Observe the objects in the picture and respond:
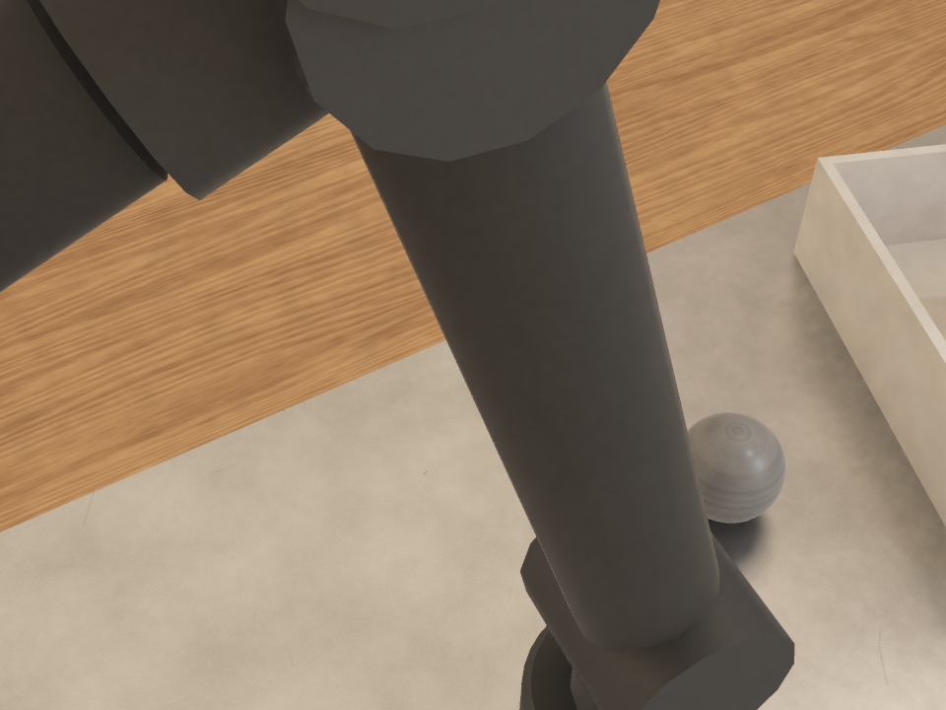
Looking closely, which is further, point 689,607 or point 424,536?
point 424,536

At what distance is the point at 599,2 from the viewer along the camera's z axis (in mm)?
238

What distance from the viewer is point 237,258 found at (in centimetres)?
219.8

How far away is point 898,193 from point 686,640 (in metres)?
0.425

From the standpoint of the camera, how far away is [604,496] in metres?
0.379

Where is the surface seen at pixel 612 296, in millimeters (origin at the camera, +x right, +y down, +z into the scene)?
(35, -15, 317)

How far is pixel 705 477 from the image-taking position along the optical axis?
2.051 feet

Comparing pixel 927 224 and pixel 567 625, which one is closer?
pixel 567 625

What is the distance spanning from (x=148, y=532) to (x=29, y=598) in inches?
2.57

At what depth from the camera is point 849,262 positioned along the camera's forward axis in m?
0.733

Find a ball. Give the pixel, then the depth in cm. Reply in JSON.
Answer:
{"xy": [736, 465], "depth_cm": 62.0}

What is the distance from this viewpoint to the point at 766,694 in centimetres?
50.6

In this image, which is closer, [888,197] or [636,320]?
[636,320]

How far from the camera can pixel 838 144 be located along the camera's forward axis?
8.052ft

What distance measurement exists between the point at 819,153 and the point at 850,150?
64mm

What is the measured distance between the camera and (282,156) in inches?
94.83

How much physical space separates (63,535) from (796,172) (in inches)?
77.89

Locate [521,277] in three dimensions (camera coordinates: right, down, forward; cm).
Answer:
(1.2, -1.8, 29.8)
